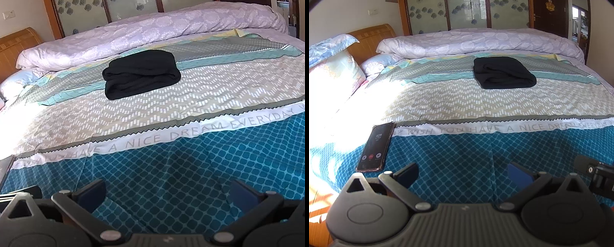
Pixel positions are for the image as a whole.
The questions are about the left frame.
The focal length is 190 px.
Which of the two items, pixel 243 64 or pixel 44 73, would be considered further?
pixel 44 73

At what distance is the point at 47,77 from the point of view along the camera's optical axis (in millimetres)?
928

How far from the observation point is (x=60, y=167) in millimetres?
315

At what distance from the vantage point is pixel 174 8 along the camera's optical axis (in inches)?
79.67

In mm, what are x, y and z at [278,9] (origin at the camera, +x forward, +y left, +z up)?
(2117, -1930, 1873)

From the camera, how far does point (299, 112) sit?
0.283m

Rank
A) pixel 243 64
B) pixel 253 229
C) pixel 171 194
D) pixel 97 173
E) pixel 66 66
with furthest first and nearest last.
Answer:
pixel 66 66, pixel 243 64, pixel 97 173, pixel 171 194, pixel 253 229

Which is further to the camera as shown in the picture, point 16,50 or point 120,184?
point 16,50

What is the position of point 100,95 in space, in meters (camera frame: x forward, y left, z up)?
(0.564, 0.160, 0.086)

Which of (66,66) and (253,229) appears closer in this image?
(253,229)

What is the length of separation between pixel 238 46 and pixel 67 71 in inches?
32.81

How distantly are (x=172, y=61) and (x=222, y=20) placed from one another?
0.697 m

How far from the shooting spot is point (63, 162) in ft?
1.067

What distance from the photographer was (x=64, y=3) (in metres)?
1.942

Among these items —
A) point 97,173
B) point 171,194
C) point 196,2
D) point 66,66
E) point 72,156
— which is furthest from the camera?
point 196,2

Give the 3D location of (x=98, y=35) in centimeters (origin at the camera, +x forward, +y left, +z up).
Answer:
(129.9, 41.4, 66.9)

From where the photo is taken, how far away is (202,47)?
0.721m

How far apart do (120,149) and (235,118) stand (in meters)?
0.212

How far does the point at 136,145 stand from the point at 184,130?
0.282ft

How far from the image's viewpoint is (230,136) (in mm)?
290

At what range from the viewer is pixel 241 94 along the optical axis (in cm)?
37.7

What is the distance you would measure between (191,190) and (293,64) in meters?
0.545

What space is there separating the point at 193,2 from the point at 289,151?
7.609ft
